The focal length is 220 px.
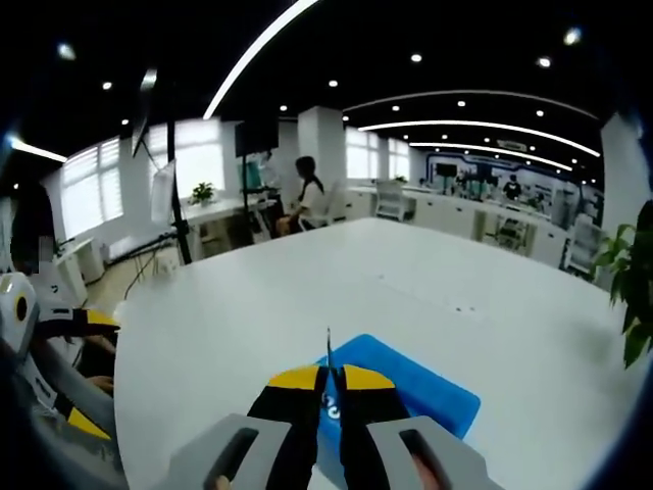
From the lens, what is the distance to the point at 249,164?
1644 mm

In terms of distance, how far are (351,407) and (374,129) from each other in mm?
6485

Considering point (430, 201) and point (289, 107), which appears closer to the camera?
point (430, 201)

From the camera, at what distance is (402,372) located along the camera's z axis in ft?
0.700

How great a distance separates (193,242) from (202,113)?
336.1 centimetres

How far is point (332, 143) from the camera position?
401.3 cm

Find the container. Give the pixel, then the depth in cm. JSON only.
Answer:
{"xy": [420, 394], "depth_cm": 19.3}

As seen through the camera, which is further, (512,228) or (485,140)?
(485,140)

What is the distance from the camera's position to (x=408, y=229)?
3.028 ft

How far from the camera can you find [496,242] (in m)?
3.197

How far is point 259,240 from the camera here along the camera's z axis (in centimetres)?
232.7

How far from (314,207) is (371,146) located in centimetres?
433.7

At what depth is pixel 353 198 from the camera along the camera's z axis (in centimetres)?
339.3

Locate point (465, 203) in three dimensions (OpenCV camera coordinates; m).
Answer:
(1.679, -0.718, 2.199)

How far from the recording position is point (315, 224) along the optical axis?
2285 millimetres

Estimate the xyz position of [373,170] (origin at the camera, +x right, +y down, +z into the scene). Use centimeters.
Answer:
(128.4, -259.1, 567.1)

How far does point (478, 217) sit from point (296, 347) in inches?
106.59

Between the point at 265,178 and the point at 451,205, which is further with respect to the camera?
the point at 451,205
